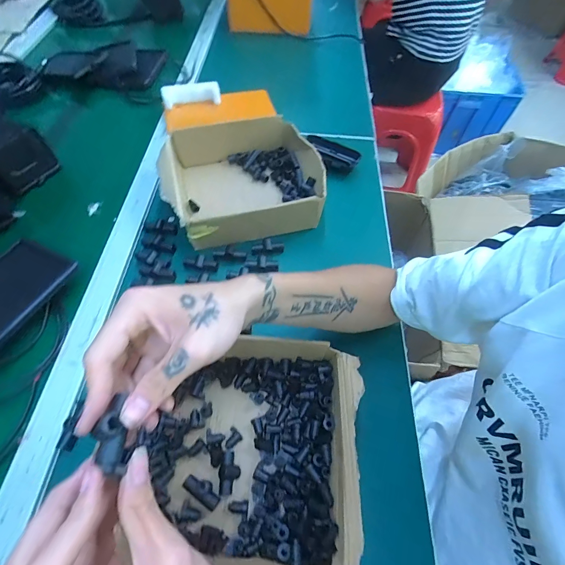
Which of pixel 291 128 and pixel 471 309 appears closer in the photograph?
pixel 471 309

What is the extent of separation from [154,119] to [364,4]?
2.694ft

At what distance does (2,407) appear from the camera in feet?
1.278

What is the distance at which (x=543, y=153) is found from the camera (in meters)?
0.832

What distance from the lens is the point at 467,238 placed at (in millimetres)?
653

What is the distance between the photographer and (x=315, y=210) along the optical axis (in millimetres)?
487

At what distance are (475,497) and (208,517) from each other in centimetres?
28.5

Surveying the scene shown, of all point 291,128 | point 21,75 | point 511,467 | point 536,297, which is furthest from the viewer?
point 21,75

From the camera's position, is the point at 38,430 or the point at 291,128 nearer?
the point at 38,430

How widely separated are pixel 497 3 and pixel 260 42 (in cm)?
199.4

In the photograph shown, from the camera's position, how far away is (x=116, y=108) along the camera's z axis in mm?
715

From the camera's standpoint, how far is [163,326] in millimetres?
215

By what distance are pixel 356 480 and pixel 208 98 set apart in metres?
0.717

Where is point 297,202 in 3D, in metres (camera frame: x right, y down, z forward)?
(0.021, -0.114, 0.455)

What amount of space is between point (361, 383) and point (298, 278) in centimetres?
13.7

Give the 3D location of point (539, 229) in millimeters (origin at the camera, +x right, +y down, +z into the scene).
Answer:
(204, -43, 254)

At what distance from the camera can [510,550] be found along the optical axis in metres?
0.295

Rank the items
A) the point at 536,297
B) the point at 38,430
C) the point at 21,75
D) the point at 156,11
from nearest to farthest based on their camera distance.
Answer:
the point at 536,297 < the point at 38,430 < the point at 21,75 < the point at 156,11

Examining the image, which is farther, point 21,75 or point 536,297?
point 21,75

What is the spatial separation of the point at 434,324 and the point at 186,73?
2.548 ft

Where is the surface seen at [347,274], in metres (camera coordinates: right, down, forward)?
(0.072, -0.009, 0.356)

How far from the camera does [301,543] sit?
0.965 ft

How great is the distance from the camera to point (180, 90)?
0.644 m
